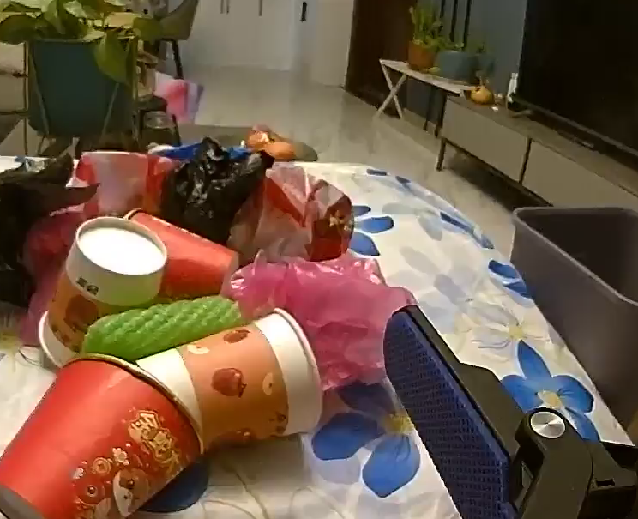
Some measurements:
### I need the actual distance from the surface at (603,15) to the surface at (233,395), not the on-screen one.
219.4 centimeters

### Please determine how far apart the surface at (117,505) and the surface at (290,508) are.
9.2 centimeters

### Is it the case that the surface at (117,505) is closer to the camera than the surface at (379,94)?
yes

